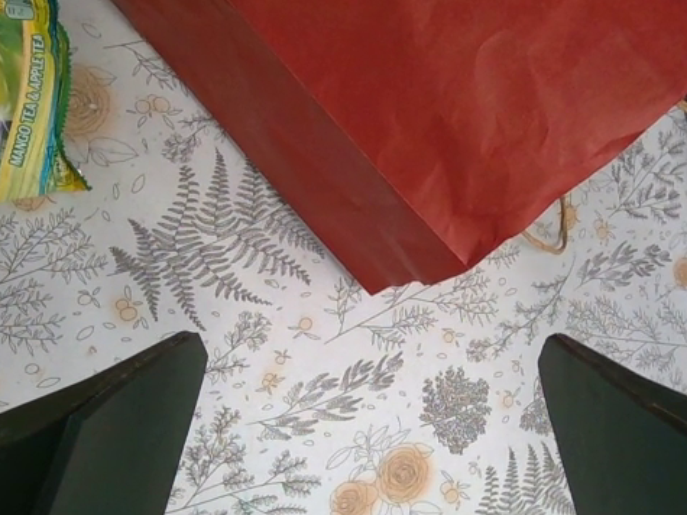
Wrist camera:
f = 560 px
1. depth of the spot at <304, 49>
242 millimeters, roughly.
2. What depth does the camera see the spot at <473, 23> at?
Depth: 236 millimeters.
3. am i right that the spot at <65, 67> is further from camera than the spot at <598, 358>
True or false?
true
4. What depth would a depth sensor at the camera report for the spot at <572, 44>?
Maybe 239 millimeters.
